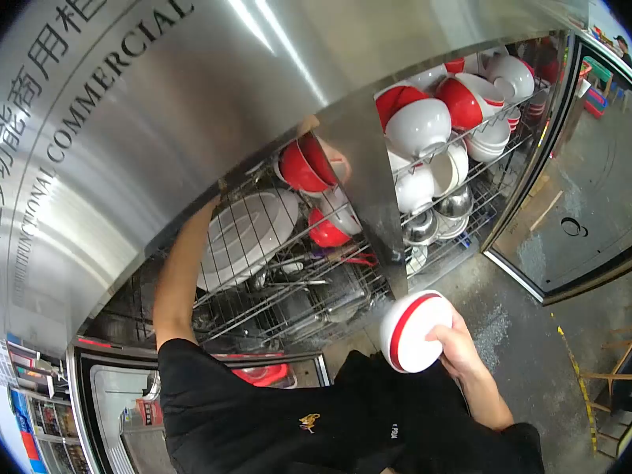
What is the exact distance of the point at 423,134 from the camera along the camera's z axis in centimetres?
33.5

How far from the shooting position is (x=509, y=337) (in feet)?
3.368

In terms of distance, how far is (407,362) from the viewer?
304 mm

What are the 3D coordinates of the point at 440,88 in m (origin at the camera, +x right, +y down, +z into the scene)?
(0.231, -0.278, 0.346)

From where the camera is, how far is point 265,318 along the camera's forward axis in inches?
40.19

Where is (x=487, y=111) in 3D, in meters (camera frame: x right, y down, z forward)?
(0.299, -0.221, 0.303)

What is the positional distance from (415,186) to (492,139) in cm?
29.9

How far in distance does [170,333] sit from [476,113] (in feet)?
2.082

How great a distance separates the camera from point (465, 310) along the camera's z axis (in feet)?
4.084

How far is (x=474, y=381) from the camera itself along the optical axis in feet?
0.870

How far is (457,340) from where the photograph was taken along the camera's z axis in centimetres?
27.5

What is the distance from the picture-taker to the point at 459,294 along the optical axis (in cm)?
128.9

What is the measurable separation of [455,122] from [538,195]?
1.587 meters

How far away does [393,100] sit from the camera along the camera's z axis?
344 mm

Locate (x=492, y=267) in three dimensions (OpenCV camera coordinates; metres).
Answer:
(1.124, 0.189, 1.234)
